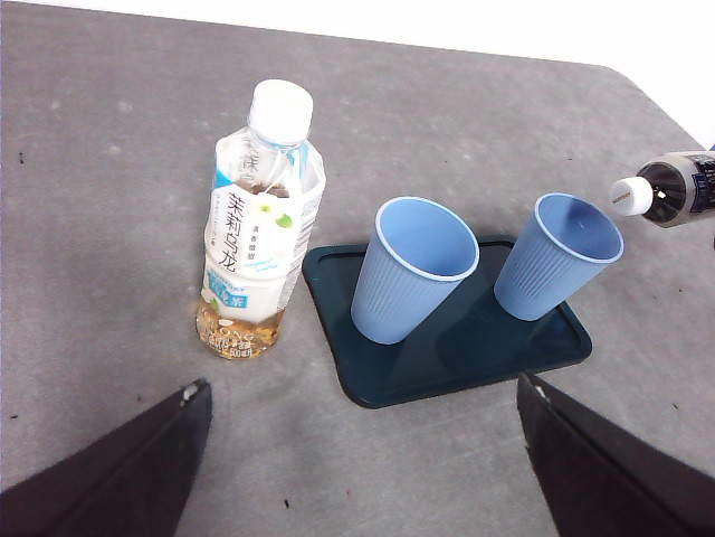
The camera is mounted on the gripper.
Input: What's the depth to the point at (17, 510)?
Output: Around 7.1 centimeters
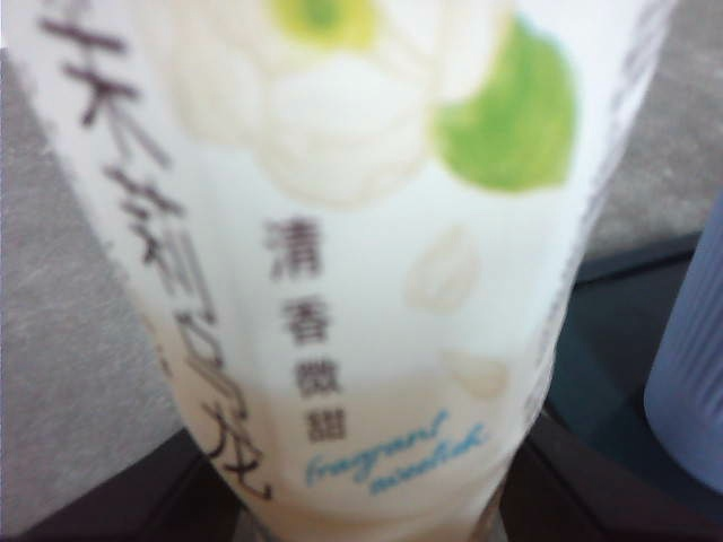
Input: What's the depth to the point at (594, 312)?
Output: Around 21.5 centimeters
